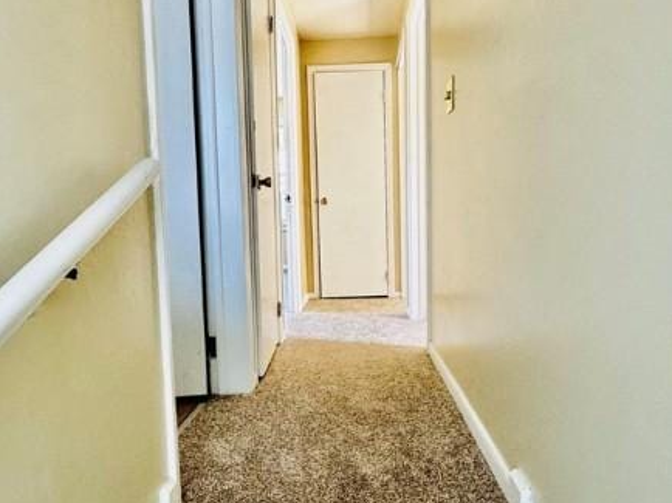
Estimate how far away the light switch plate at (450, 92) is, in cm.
197.2
